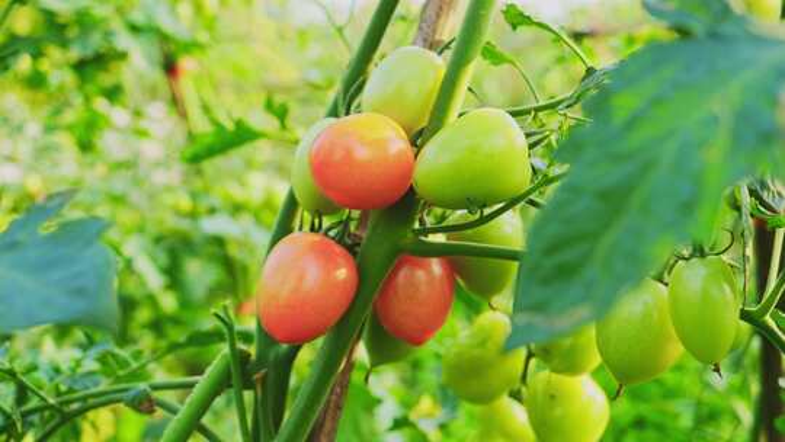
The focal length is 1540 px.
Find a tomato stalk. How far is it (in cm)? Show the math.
Position in the image: (494, 211)
Edges: (417, 234), (566, 173)
Size in pixels = sqrt((566 - 417)^2 + (234 - 173)^2) = 161 px
Real size ≈ 6.6 cm
Depth = focal length * real size / size in pixels = 1540 * 6.6 / 161 = 63.1 cm
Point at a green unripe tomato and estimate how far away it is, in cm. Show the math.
Position in the image: (474, 162)
Edges: (415, 189), (525, 138)
Size in pixels = sqrt((525 - 415)^2 + (189 - 138)^2) = 121 px
Real size ≈ 5.0 cm
Depth = focal length * real size / size in pixels = 1540 * 5.0 / 121 = 63.6 cm
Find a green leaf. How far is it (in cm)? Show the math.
Position in the image: (220, 140)
Edges: (182, 154), (262, 131)
Size in pixels = sqrt((262 - 182)^2 + (154 - 131)^2) = 83 px
Real size ≈ 4.8 cm
Depth = focal length * real size / size in pixels = 1540 * 4.8 / 83 = 89.1 cm
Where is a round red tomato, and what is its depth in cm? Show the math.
Position in the image: (306, 287)
Edges: (278, 340), (330, 240)
Size in pixels = sqrt((330 - 278)^2 + (340 - 240)^2) = 113 px
Real size ≈ 4.8 cm
Depth = focal length * real size / size in pixels = 1540 * 4.8 / 113 = 65.4 cm
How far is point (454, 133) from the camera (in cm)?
63.2
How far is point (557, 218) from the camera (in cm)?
44.2
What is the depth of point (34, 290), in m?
0.49
